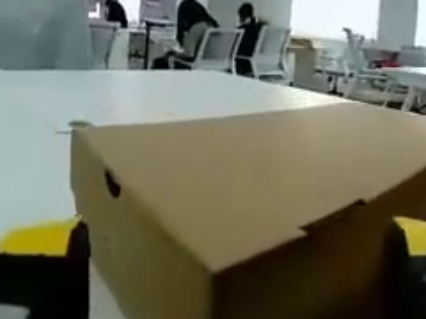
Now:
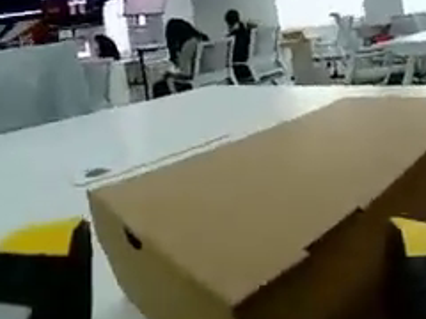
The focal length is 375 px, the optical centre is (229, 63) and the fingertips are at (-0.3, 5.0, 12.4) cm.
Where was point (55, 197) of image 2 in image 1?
[37, 146]
